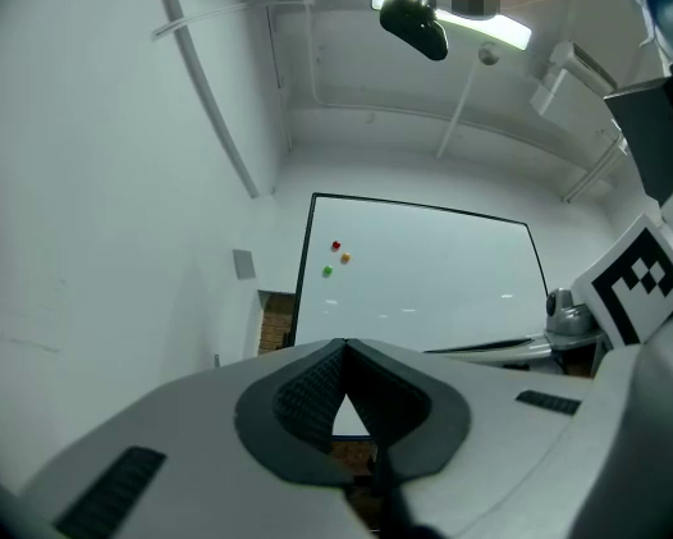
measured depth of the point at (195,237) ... 85 cm
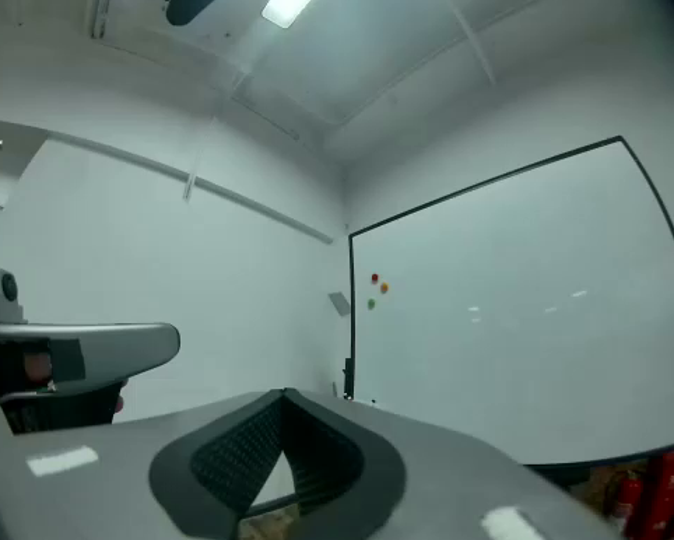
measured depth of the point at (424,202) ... 154 cm
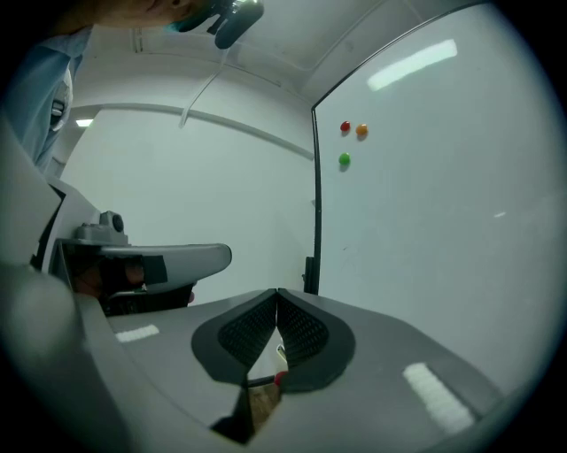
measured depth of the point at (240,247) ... 81 cm
